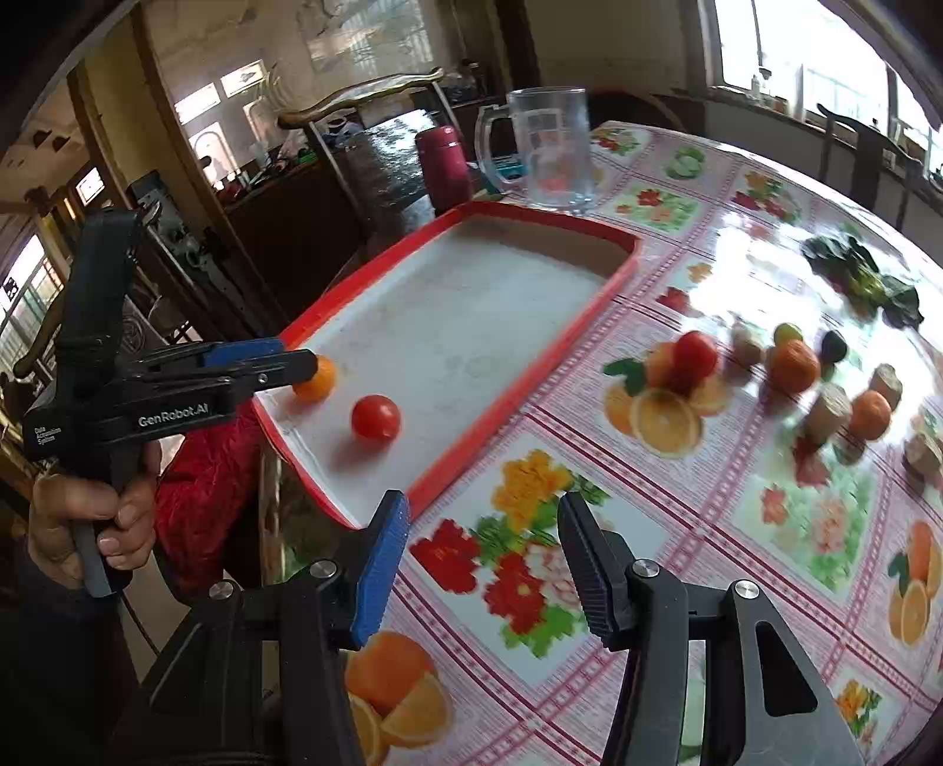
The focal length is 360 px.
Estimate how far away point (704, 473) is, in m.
0.167
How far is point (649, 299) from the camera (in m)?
0.253
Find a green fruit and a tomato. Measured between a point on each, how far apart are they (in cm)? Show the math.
Green fruit: at (784, 333), depth ~ 18.5 cm
Tomato: at (375, 416), depth ~ 20.0 cm
Difference in the image plane ~ 27.9 cm
Depth difference = 20.0 - 18.5 = 1.5 cm
Straight-line distance = sqrt(difference in the image plane**2 + depth difference**2) = sqrt(27.9**2 + 1.5**2) = 27.9 cm
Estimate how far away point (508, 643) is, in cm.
14.0
